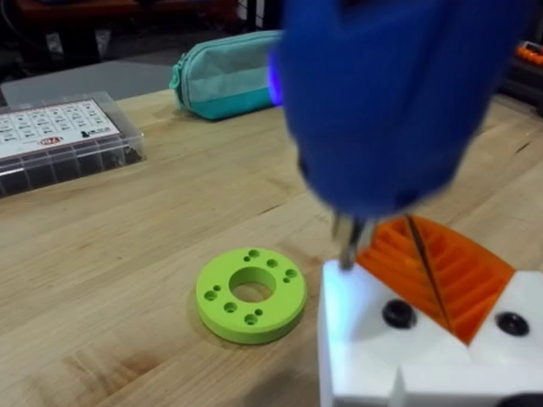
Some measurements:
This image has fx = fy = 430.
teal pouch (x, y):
(223,75)
